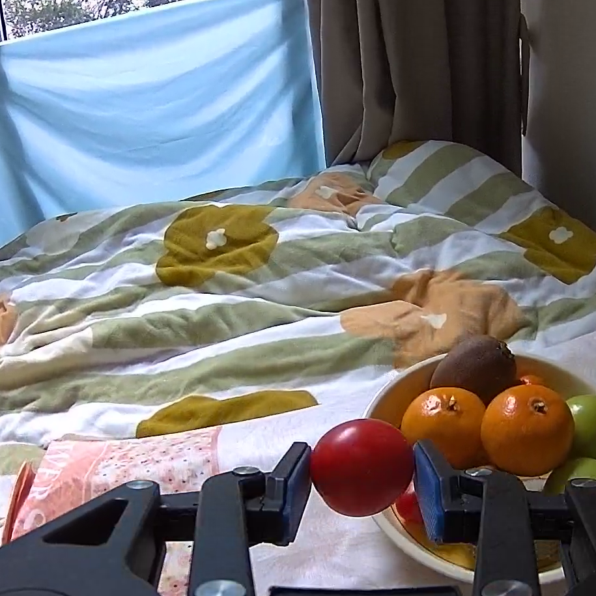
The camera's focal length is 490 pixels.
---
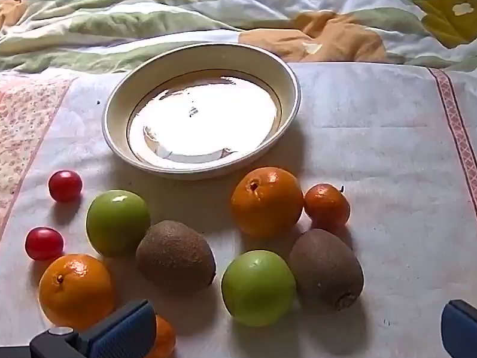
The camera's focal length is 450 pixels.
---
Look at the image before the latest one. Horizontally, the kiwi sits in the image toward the right.
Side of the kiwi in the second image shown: right.
